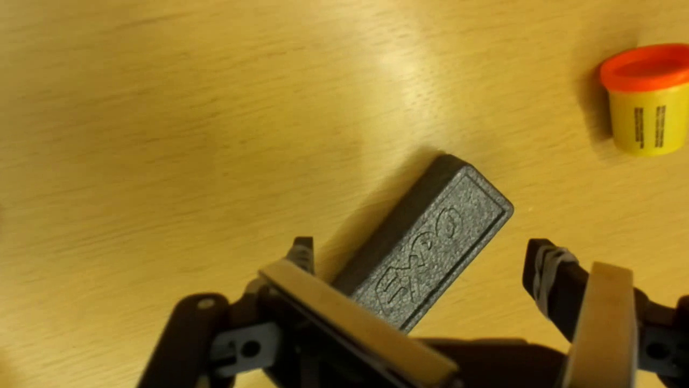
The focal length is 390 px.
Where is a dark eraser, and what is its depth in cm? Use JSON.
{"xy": [448, 216], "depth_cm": 23.0}
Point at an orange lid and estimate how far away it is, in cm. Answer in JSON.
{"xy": [649, 68], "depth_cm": 22.9}
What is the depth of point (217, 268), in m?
0.234
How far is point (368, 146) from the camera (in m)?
0.233
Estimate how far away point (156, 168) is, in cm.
21.0
